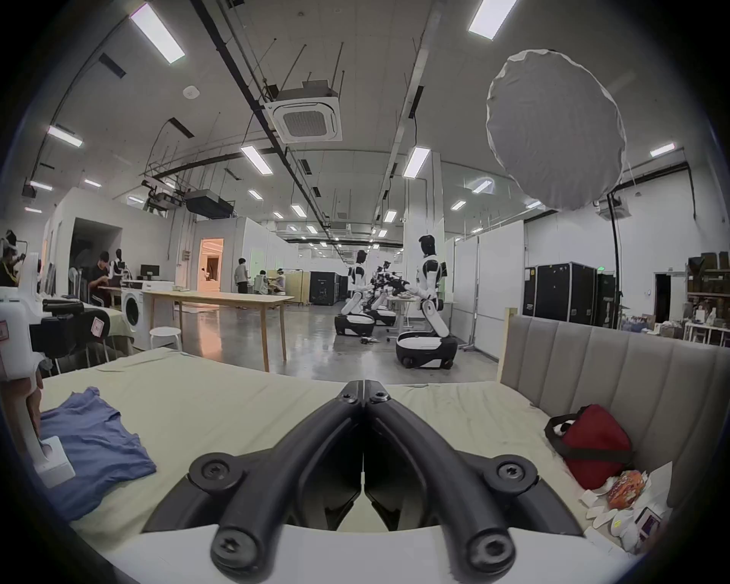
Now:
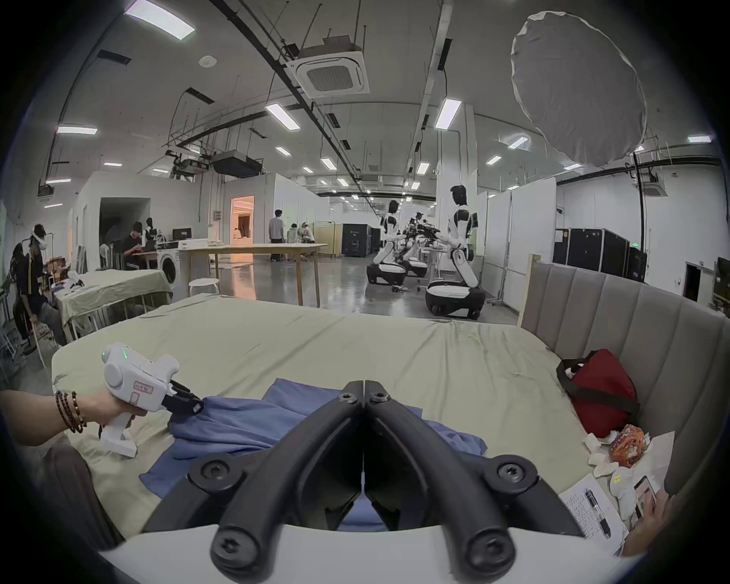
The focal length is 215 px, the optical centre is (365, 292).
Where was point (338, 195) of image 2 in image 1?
[307, 242]
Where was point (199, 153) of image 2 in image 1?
[174, 188]
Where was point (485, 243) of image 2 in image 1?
[454, 289]
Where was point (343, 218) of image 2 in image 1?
[311, 265]
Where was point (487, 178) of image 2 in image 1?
[452, 223]
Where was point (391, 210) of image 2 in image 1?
[359, 260]
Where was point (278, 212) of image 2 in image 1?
[243, 261]
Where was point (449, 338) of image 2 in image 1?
[428, 407]
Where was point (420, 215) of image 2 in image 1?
[387, 263]
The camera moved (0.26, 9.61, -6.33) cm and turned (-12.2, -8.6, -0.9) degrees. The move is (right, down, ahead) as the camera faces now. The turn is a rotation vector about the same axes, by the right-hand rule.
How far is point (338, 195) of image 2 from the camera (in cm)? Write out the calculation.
Same point in image 1: (307, 242)
Lens distortion: small
Without the rotation = (307, 242) rotated by (12.2, 8.6, 0.9) degrees = (339, 192)
Parallax in y = 192 - 195 = -3 px, too small to triangulate
Estimated depth ≈ 770.7 cm
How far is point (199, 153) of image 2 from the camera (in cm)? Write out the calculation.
Same point in image 1: (174, 188)
Lens distortion: too large to triangulate
Estimated depth ≈ 462.1 cm
